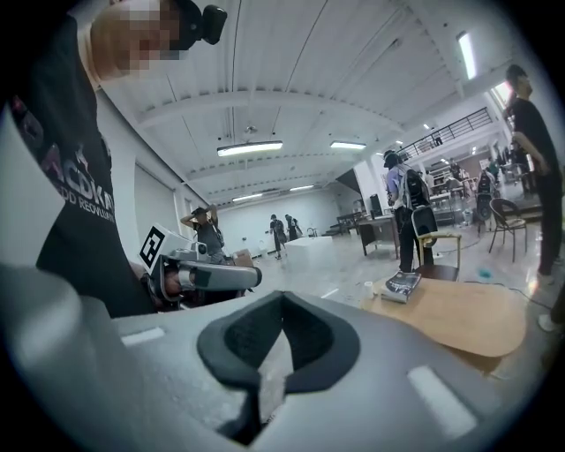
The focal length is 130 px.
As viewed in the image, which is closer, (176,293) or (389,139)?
(176,293)

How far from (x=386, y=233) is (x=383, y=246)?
29.55 inches

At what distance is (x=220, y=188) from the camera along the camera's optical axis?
13.888 ft

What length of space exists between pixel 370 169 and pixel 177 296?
5453 millimetres

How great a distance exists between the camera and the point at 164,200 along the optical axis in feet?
7.368

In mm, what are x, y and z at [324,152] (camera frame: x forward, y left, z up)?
(3702, -1258, 2238)

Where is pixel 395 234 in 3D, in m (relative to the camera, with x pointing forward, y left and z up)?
(1.920, -1.944, -0.164)

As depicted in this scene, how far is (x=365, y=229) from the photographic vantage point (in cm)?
260.0

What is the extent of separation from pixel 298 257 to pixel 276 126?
9.535ft

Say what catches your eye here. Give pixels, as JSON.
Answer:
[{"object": "table", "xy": [463, 317]}]

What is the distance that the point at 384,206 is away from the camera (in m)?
3.824

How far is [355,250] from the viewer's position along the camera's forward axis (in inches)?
127.16

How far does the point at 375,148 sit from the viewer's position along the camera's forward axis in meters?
3.551

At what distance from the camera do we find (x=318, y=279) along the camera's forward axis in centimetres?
231.0

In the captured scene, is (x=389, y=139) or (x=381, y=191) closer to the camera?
(x=389, y=139)

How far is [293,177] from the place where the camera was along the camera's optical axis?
470.5 cm

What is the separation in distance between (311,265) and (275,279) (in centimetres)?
85.8

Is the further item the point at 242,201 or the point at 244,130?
the point at 242,201
